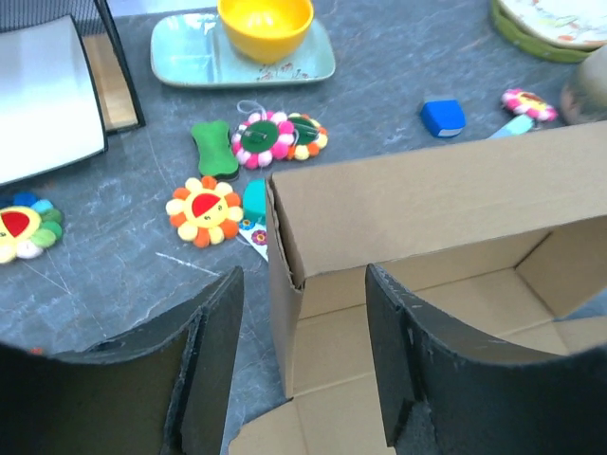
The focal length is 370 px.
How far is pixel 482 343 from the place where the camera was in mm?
75

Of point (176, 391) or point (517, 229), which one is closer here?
point (176, 391)

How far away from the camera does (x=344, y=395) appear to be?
0.294 meters

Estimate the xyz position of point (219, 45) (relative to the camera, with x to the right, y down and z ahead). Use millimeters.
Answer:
(-113, -234, 469)

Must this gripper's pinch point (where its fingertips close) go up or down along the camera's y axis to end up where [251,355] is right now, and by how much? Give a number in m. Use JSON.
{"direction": "down", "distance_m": 0.085}

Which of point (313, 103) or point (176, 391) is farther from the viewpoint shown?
point (313, 103)

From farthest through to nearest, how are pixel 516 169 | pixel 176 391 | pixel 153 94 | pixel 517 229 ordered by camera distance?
1. pixel 153 94
2. pixel 516 169
3. pixel 517 229
4. pixel 176 391

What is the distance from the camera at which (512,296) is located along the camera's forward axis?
35.3cm

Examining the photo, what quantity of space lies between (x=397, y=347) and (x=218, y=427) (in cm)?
5.9

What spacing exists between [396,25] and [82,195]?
19.32 inches

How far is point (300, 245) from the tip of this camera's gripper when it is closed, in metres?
0.013

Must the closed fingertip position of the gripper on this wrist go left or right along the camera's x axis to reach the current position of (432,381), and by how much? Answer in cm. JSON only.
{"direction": "right", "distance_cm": 2.5}

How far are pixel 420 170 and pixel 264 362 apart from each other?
203mm

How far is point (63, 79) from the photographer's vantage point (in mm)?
390

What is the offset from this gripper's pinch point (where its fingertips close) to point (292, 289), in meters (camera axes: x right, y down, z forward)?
(-0.005, 0.006, 0.002)

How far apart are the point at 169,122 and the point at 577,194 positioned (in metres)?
0.385

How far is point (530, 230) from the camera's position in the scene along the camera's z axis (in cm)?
17.0

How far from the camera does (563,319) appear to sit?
347mm

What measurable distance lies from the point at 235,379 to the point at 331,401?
0.254 feet

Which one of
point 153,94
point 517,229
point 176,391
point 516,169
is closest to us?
point 176,391

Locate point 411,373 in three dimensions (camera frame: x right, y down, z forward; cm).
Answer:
(2.4, 3.3, 8.5)

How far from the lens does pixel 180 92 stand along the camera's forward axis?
441mm

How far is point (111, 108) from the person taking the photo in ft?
1.302

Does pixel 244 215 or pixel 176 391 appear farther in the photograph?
pixel 244 215

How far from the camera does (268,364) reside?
11.85 inches

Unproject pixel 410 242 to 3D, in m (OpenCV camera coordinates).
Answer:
(0.044, 0.006, 0.160)

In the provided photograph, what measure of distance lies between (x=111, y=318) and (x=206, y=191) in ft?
0.446
